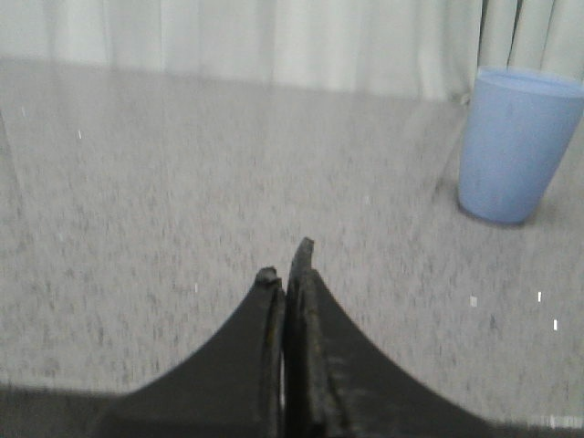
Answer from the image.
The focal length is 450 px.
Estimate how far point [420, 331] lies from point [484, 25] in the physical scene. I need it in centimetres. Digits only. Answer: 64.6
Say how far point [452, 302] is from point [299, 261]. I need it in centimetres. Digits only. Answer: 16.5
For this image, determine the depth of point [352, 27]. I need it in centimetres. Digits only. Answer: 73.2
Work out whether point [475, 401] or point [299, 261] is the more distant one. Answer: point [475, 401]
